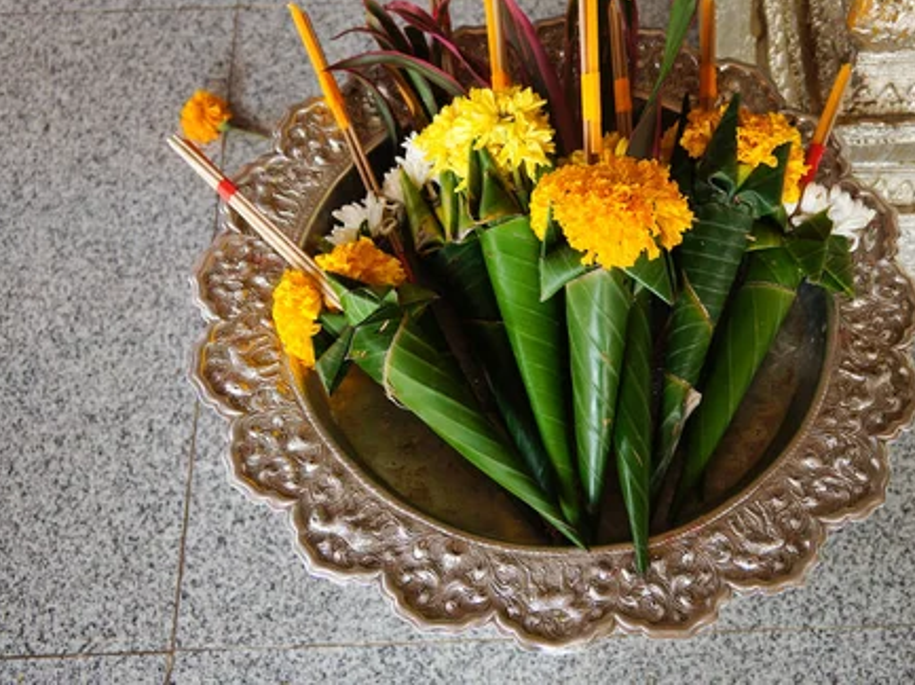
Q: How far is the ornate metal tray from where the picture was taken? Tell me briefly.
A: The depth is 74.7 centimeters.
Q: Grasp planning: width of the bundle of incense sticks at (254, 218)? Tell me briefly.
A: Looks like 1.0 centimeters.
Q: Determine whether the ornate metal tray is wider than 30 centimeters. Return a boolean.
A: true
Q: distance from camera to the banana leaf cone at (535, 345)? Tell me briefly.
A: 73.7 centimeters or so.
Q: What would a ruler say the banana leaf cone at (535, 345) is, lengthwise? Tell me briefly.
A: That's around 17.3 centimeters.
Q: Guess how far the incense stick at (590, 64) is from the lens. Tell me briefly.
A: Roughly 64.8 centimeters from the viewpoint.
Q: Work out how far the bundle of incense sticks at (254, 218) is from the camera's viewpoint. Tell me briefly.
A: The camera is 71.7 centimeters from the bundle of incense sticks at (254, 218).
